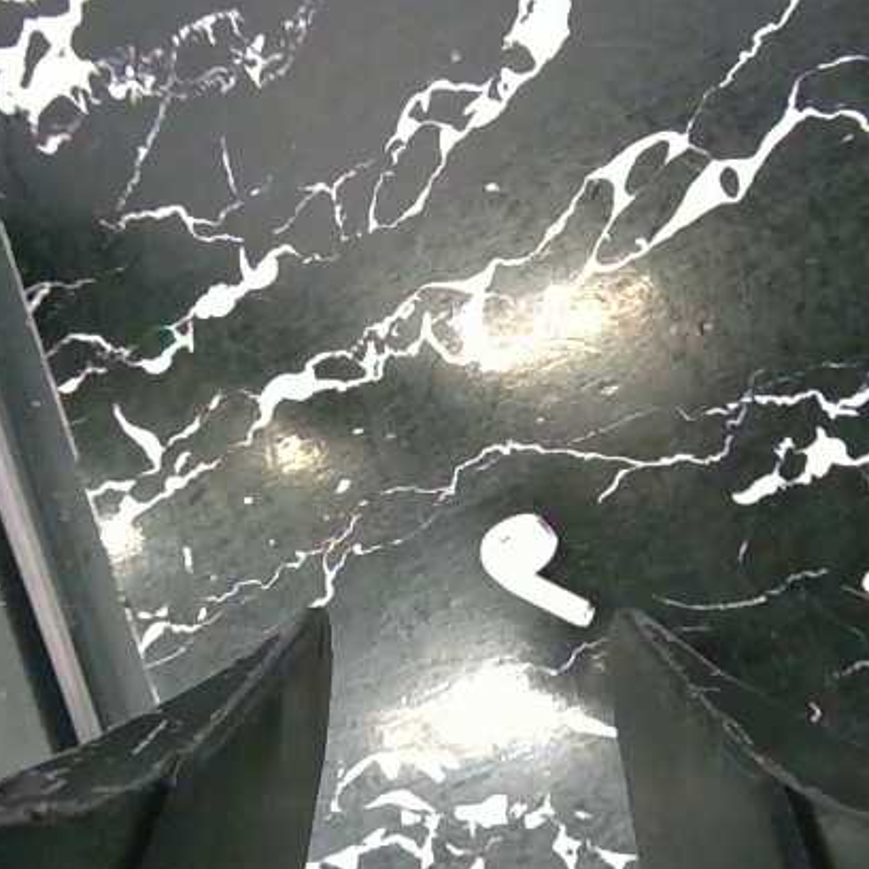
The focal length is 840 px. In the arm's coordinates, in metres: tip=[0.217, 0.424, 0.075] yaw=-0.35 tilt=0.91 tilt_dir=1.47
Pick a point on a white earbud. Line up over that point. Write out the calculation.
White earbud: pixel (519, 547)
Spot straight below the gripper: (539, 594)
Error right in the picture ≈ -0.004 m
Error up in the picture ≈ 0.012 m
Picture right, in the arm's axes = (cos(yaw), sin(yaw)) = (cos(-0.35), sin(-0.35)) = (0.939, -0.343)
Picture up, in the arm's axes = (-sin(yaw), cos(yaw)) = (0.343, 0.939)
Move = error right × picture right + error up × picture up = -0.004 × (0.939, -0.343) + 0.012 × (0.343, 0.939) = (0.000, 0.013) m
Target = tip + move = (0.217, 0.424) + (0.000, 0.013) = (0.217, 0.437) m
Distance to move = √(0.000² + 0.013²) = 0.013 m
Lined up before the move (within 0.02 m)? 0.013 < 0.02, so yes
